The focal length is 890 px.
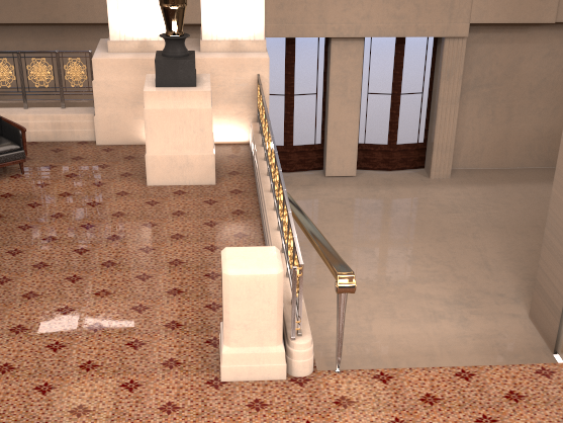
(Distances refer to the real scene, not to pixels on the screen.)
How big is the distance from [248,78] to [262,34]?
1.72 ft

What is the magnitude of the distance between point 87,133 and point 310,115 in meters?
8.06

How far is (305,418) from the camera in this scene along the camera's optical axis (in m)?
5.52

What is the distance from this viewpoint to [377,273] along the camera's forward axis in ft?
46.6

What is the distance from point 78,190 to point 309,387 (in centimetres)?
417

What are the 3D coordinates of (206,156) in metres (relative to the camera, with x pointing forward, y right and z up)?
(9.19, -0.76, 0.54)

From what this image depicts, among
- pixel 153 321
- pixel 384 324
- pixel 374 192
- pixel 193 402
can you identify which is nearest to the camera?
pixel 193 402

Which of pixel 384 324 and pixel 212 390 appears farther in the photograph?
pixel 384 324

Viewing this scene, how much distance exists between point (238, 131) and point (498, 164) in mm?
9725

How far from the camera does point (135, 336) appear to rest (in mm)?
6436

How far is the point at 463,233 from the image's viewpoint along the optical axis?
51.6 feet

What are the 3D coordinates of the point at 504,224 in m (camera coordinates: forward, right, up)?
(16.13, 4.00, -0.24)

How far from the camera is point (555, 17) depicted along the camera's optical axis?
17126mm

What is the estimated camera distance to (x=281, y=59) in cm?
1751

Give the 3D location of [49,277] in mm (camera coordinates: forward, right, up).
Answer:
(7295, -1904, -541)

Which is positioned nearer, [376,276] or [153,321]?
[153,321]

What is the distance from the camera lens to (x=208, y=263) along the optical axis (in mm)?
7587

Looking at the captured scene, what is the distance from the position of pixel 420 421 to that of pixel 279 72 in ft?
41.8

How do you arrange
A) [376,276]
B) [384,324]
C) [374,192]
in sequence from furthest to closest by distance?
[374,192] → [376,276] → [384,324]

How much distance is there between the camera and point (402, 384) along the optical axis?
5903mm

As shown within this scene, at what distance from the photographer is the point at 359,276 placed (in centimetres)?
1410

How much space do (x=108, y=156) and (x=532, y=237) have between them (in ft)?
27.7

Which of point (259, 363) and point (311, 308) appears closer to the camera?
point (259, 363)
